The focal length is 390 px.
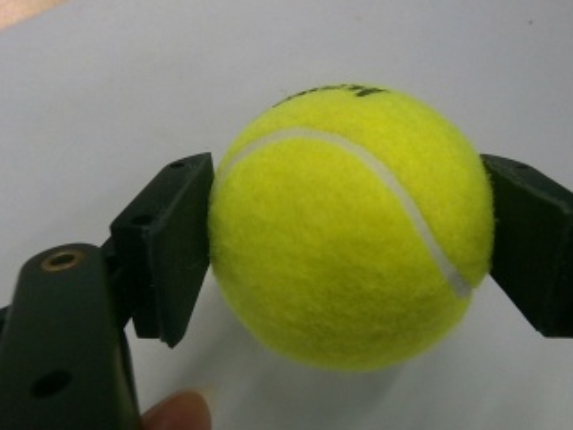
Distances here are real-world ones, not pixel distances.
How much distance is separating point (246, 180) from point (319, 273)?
0.087 feet

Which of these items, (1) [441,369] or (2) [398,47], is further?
(2) [398,47]

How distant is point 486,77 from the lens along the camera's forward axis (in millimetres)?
192

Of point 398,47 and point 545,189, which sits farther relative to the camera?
point 398,47

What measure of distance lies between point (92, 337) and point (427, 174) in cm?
6.6

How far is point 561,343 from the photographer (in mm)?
142

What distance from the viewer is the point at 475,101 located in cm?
18.5

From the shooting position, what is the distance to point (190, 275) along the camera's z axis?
0.093 m

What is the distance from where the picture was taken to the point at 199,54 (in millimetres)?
177

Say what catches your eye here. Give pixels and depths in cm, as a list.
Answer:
- tennis ball (351, 223): 7.7 cm

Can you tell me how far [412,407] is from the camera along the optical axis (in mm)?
128

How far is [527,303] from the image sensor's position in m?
0.084

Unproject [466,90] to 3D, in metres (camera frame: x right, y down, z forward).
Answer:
(0.090, -0.062, 0.187)

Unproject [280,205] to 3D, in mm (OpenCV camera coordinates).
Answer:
(-1, -2, 82)

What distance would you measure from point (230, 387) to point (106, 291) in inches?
2.85

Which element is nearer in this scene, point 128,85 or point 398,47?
point 128,85

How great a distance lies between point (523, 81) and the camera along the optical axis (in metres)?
0.194

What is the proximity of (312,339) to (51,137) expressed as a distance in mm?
131
